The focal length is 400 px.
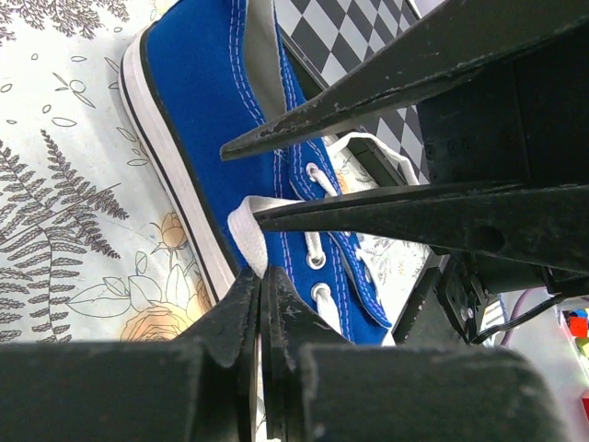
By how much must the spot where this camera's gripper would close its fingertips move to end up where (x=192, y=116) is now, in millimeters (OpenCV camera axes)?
(-34, -66, 23)

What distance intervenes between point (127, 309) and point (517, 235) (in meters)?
0.145

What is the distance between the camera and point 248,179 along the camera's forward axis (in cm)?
17.5

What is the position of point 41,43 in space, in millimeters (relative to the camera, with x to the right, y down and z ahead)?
(-112, -78, 168)

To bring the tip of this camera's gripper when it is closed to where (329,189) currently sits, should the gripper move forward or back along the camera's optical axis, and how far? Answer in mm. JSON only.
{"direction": "forward", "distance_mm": 45}

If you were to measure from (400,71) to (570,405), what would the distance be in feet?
2.277

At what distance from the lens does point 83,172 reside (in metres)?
0.166

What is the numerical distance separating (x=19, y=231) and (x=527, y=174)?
0.171m

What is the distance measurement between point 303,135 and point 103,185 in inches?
3.99

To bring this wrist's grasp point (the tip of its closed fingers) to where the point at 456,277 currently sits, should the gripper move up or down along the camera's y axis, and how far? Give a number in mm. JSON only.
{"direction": "down", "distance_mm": 37}

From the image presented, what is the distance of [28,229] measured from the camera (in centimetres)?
14.4

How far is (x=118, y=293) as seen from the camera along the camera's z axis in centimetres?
16.2

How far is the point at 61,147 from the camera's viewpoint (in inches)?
6.37

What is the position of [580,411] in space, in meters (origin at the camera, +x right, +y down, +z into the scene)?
(0.438, 0.292, 0.625)

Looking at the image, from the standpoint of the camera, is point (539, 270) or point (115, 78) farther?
point (539, 270)

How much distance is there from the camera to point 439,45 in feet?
0.315

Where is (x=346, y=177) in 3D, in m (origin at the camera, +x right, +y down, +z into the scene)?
(0.041, -0.035, 0.323)

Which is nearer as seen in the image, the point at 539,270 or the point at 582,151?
the point at 582,151

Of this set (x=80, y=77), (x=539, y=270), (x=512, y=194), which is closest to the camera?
(x=512, y=194)

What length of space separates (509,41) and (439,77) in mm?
16

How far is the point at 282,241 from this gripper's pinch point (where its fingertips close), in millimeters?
34

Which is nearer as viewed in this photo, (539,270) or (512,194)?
(512,194)

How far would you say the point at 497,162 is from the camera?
12.4cm

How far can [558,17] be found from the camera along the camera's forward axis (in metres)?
0.080

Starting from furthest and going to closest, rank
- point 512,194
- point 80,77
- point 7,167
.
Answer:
point 80,77
point 7,167
point 512,194

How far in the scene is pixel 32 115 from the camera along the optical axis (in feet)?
0.514

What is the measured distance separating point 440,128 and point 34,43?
17.3 centimetres
